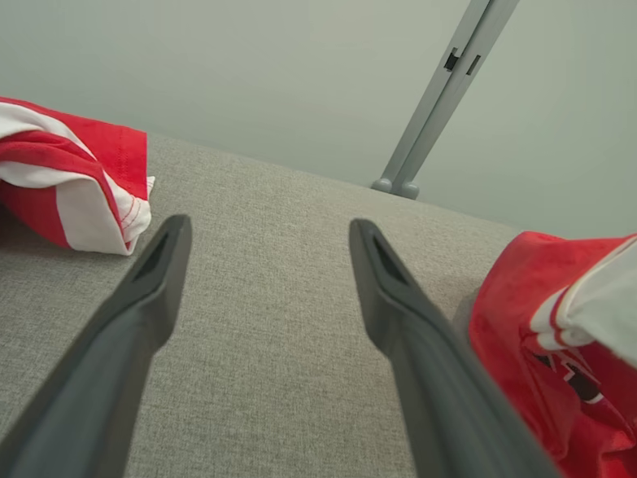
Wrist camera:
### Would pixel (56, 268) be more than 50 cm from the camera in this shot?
no

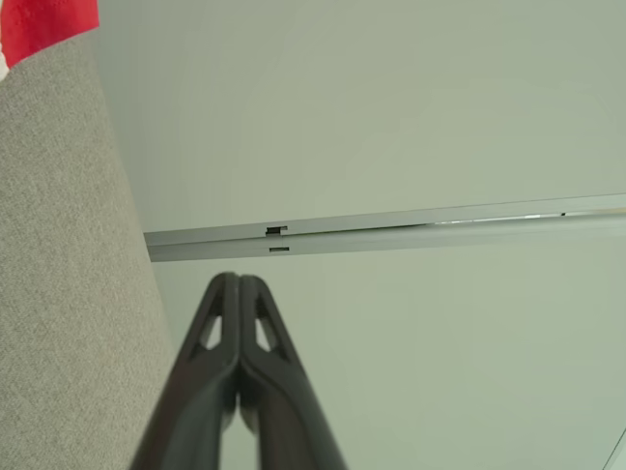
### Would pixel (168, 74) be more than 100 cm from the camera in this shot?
no

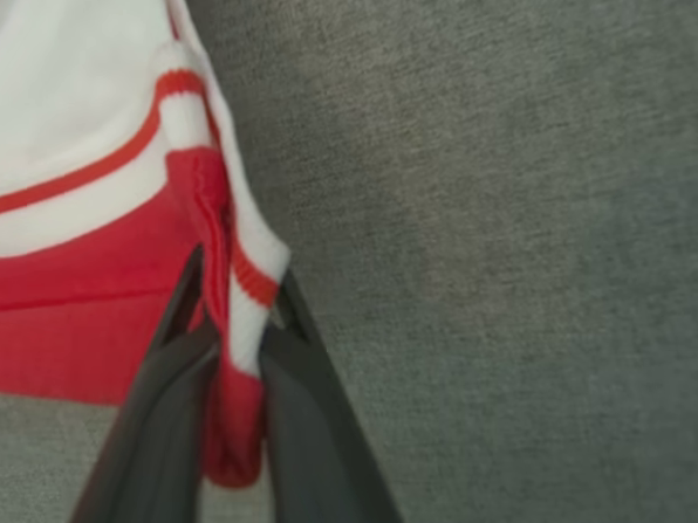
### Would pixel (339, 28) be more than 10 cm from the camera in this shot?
yes

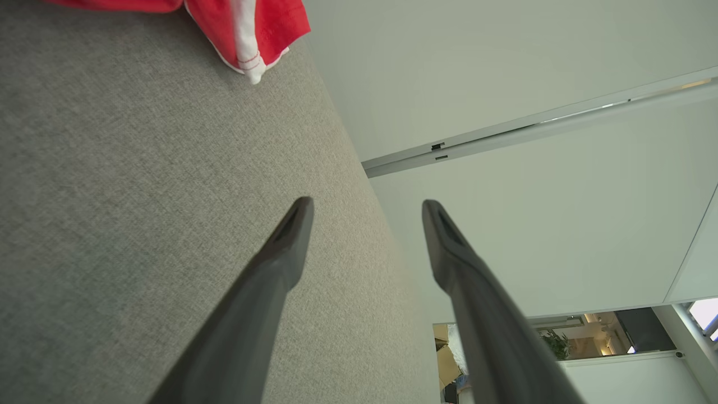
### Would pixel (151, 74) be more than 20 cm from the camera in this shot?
no

